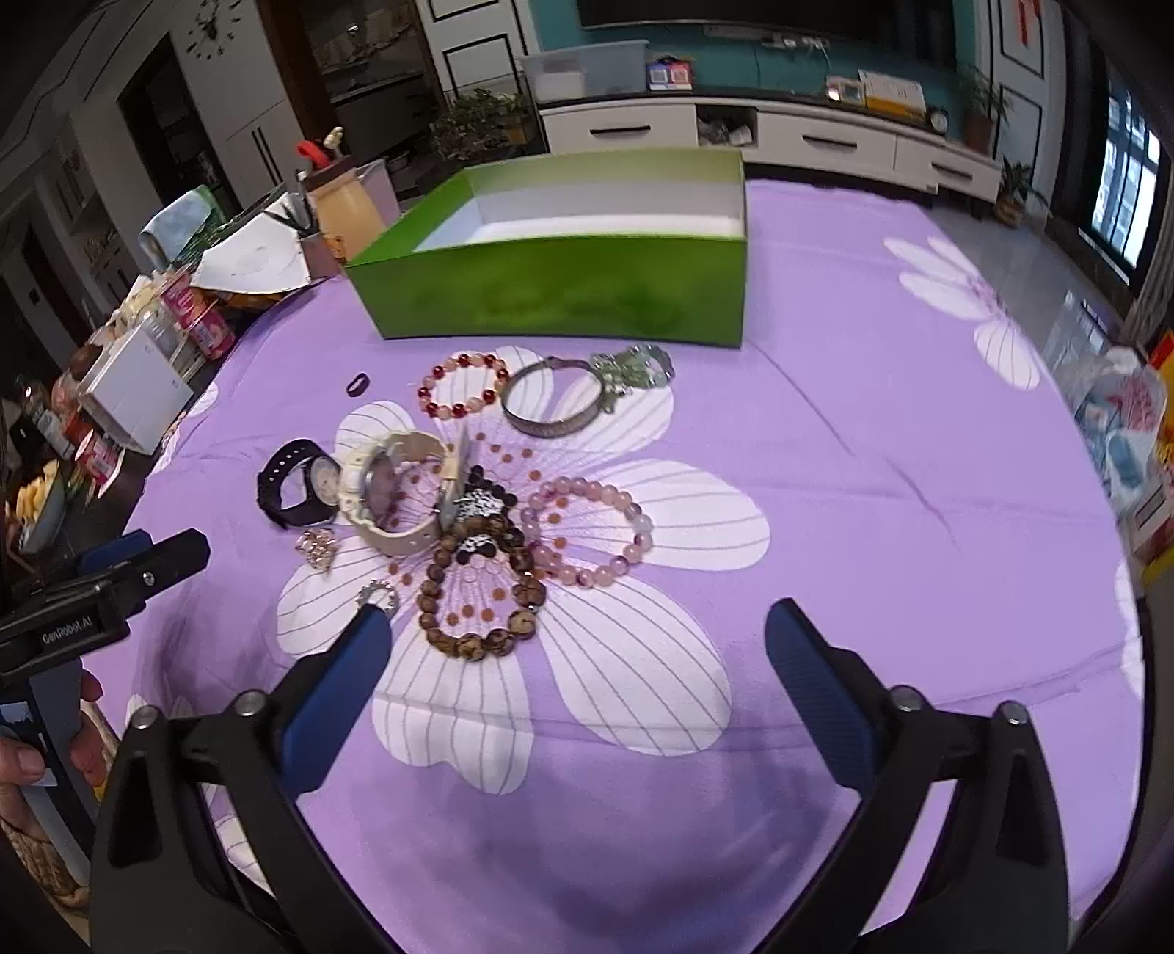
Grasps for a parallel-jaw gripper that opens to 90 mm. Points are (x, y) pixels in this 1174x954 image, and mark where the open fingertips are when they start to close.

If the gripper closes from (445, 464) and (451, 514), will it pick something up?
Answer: No

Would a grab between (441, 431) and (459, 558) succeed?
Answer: Yes

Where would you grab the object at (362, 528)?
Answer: [[350, 531], [482, 478]]

